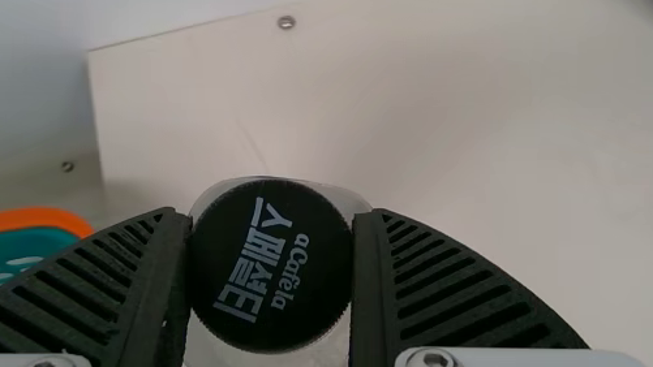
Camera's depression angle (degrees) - 70°
